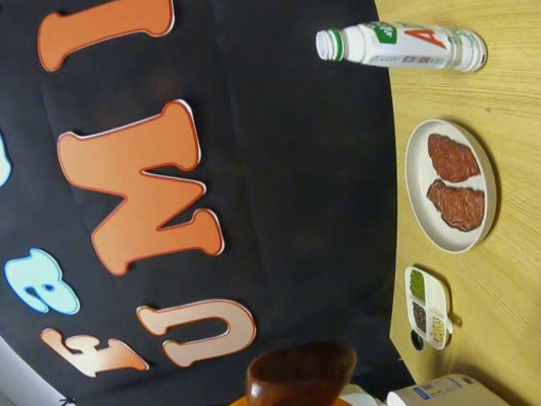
Q1. Say the depth of the spot at pixel (147, 19). In m, please.
A1. 0.510

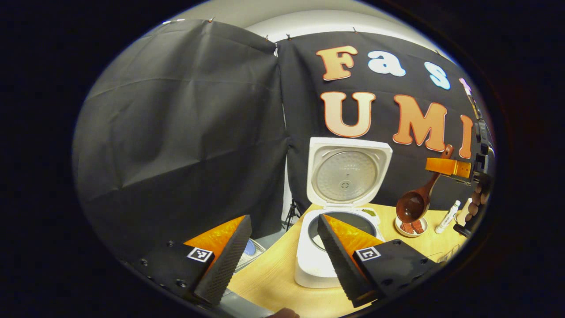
Q2. Say the depth of the spot at pixel (281, 140). In m, please.
A2. 1.014

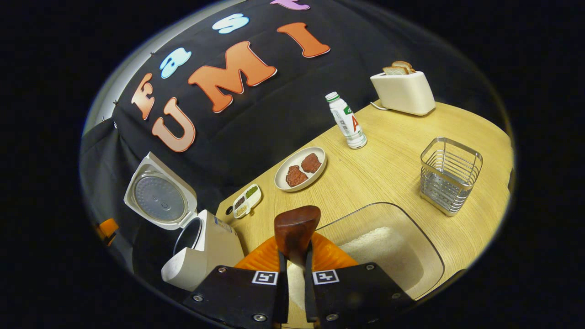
Q3. Say the depth of the spot at pixel (316, 129). In m, please.
A3. 0.722

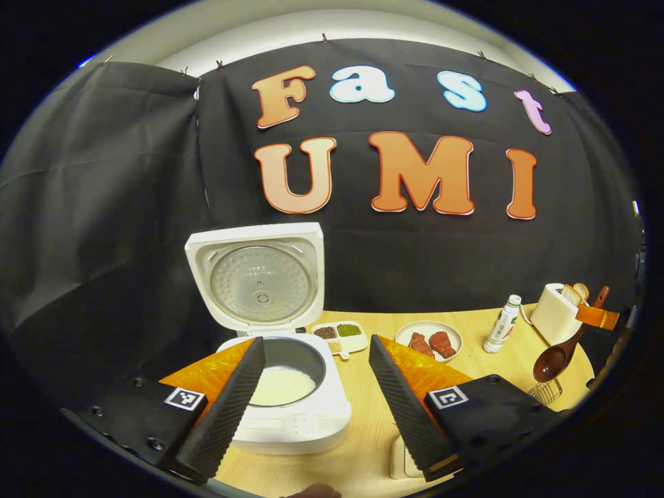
Q4. Say the depth of the spot at pixel (292, 212). In m, please.
A4. 0.814

